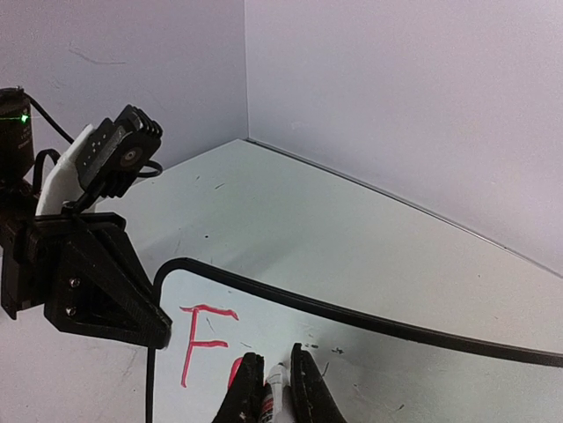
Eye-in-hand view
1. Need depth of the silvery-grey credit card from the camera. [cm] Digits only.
not in this picture
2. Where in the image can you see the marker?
(272, 398)
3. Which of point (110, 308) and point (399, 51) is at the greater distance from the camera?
point (399, 51)
